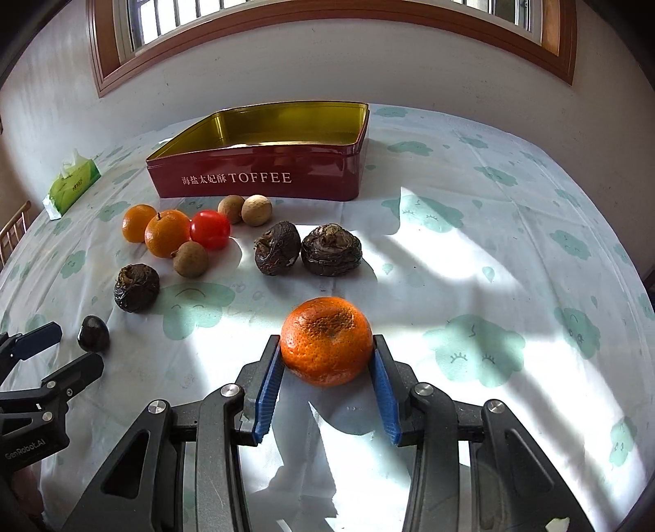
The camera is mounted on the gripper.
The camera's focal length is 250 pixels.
The point at column 308, row 268 lies at roughly 15.5 cm from the camera.
Along the camera's viewing axis, the point at column 302, row 404 is 11.0 cm out.
The real-world distance between the point at column 308, row 268 and the point at column 398, row 438 is approximately 11.3 cm.
The point at column 115, row 220 has a depth from the camera of 22.5 cm.
Straight-line distance, the point at column 434, row 341 to the point at column 115, row 220: 35.1 cm.
